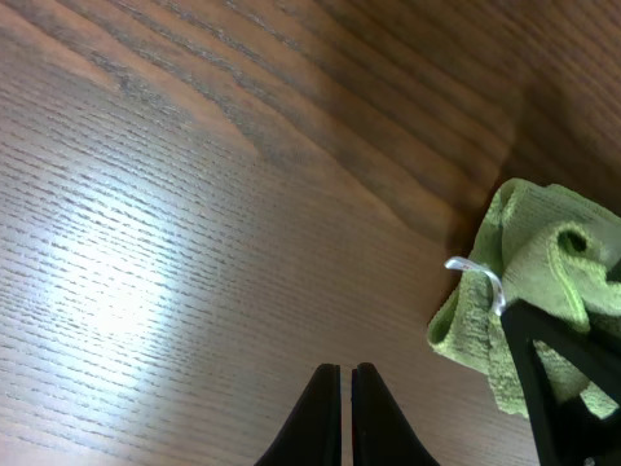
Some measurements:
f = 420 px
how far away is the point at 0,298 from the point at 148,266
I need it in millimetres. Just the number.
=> 64
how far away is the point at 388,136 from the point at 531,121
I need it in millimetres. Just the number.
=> 71
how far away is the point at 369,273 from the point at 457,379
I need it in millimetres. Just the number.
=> 93
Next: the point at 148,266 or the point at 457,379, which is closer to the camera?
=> point at 148,266
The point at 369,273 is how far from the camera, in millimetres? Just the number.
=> 210
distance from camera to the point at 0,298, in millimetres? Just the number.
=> 191
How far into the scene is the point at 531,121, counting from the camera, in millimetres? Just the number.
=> 192
